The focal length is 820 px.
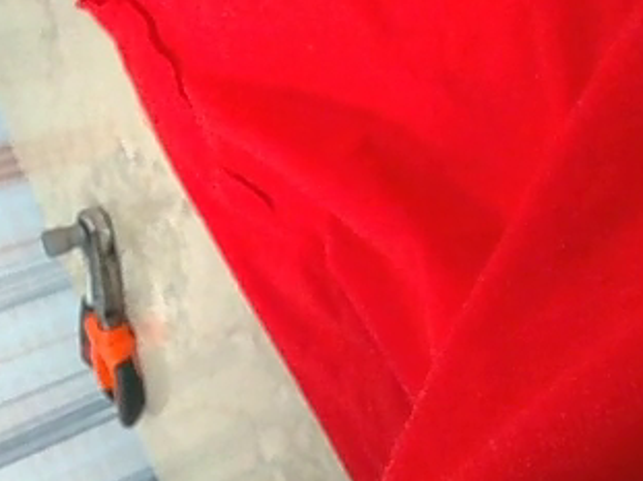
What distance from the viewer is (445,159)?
0.726 feet

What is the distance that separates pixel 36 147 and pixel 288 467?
32.5 centimetres

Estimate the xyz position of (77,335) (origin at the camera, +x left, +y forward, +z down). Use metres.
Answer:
(0.201, 0.691, 0.079)

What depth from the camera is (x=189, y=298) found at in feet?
1.43

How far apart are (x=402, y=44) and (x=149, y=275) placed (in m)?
0.29

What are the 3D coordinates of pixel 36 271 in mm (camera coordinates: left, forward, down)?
(236, 696, 26)

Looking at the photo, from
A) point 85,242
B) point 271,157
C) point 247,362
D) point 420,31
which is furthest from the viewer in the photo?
point 85,242

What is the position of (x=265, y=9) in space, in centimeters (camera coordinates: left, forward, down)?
(1.8, 27.6, -7.8)

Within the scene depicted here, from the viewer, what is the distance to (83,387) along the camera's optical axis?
2.231 ft

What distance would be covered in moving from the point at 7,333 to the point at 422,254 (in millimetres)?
538

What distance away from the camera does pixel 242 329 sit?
0.39 m

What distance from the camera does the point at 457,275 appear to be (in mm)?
208

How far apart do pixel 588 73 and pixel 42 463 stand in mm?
588

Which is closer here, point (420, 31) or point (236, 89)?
point (420, 31)

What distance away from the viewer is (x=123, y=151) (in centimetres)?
45.0

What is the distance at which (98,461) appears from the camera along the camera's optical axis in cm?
66.5

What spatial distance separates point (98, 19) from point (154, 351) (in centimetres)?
21.8

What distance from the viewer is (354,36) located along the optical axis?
0.793 feet

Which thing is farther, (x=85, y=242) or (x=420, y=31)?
(x=85, y=242)

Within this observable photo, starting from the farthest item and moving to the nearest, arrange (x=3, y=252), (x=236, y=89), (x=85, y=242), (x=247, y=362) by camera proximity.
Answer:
(x=3, y=252) > (x=85, y=242) > (x=247, y=362) > (x=236, y=89)

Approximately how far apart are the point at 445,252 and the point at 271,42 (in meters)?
0.11

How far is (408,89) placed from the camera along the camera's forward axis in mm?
228
